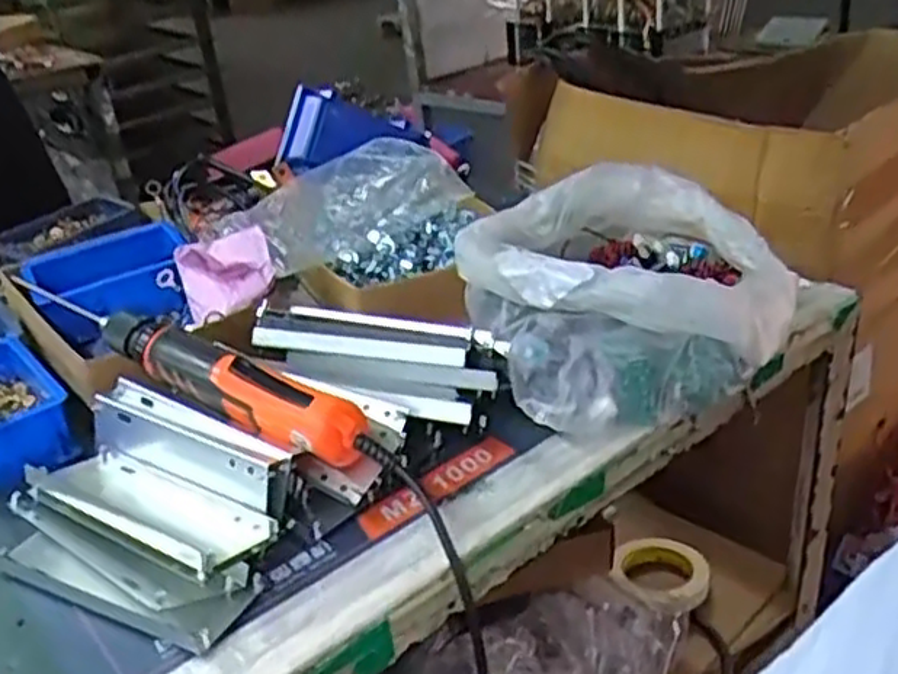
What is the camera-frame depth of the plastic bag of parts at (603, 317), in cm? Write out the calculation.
Opposite edges: (519, 407), (795, 273)
Actual size parallel to the image plane: about 26.7 cm
Size in pixels = sqrt((795 - 519)^2 + (407 - 273)^2) = 307 px
Focal length: about 860 px
Distance from the camera = focal length * actual size / size in pixels = 860 * 26.7 / 307 = 74.8 cm
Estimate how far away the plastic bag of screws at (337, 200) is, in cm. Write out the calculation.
Opposite edges: (202, 236), (471, 191)
Actual size parallel to the image plane: about 26.5 cm
Size in pixels = sqrt((471 - 202)^2 + (236 - 191)^2) = 273 px
Distance from the camera = focal length * actual size / size in pixels = 860 * 26.5 / 273 = 83.5 cm
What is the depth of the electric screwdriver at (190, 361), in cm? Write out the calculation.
Opposite edges: (13, 279), (362, 436)
Actual size parallel to the image plane: about 28.0 cm
Size in pixels = sqrt((362 - 13)^2 + (436 - 279)^2) = 383 px
Distance from the camera = focal length * actual size / size in pixels = 860 * 28.0 / 383 = 62.9 cm
